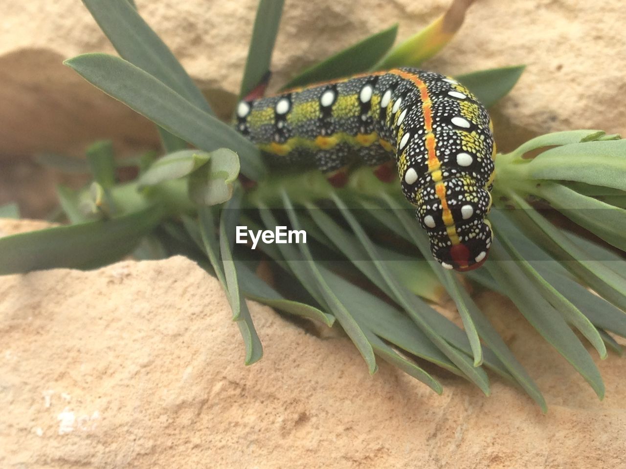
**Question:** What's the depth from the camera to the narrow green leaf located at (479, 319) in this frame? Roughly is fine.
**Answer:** That's 13 centimeters.

